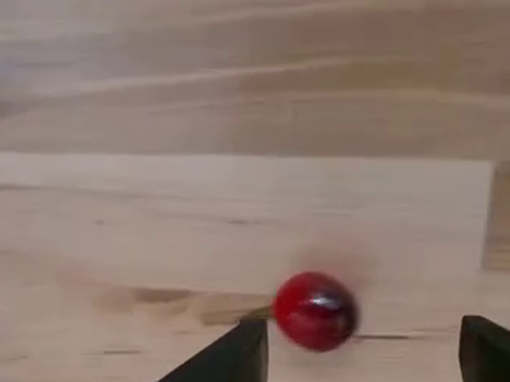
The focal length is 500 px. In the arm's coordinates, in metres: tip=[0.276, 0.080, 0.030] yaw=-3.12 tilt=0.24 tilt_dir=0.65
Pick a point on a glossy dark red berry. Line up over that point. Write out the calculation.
Glossy dark red berry: pixel (314, 310)
Spot straight below the gripper: (388, 249)
Error right in the image: about -0.018 m
Error up in the image: about -0.011 m
Image right, in the arm's axes = (cos(yaw), sin(yaw)) = (cos(-3.12), sin(-3.12)) = (-1.000, -0.022)
Image up, in the arm's axes = (-sin(yaw), cos(yaw)) = (0.022, -1.000)
Move = error right * image right + error up * image up = -0.018 * (-1.000, -0.022) + (-0.011) * (0.022, -1.000) = (0.018, 0.011) m
New position = tip + move = (0.276, 0.080) + (0.018, 0.011) = (0.294, 0.091) m
Distance to move = sqrt(0.018^2 + 0.011^2) = 0.021 m
Lined up to begin with (within 0.02 m)? 0.021 >= 0.02, so no
